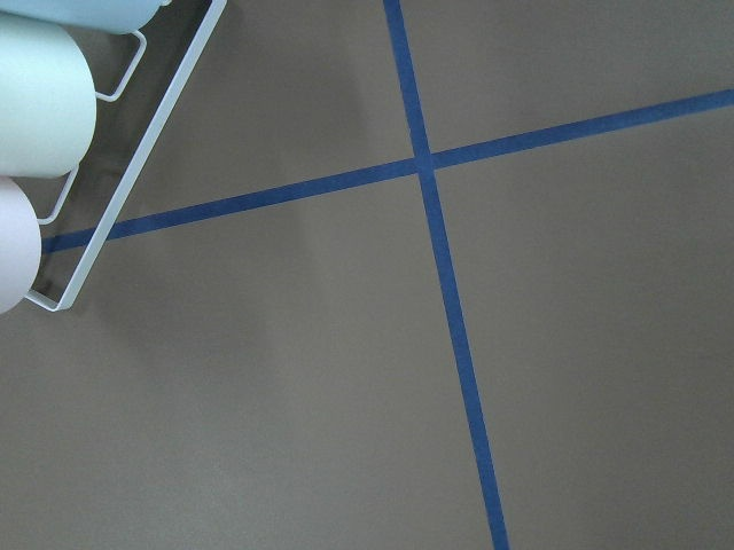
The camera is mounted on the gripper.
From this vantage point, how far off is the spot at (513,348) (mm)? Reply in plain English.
Somewhere near 333 mm.
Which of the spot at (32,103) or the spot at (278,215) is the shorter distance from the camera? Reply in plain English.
The spot at (32,103), it seems.
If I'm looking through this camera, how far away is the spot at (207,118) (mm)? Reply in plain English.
Close to 335 mm.
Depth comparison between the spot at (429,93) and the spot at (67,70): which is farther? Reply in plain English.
The spot at (429,93), I'd say.
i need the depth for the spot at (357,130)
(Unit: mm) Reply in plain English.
It's roughly 330 mm from the lens.
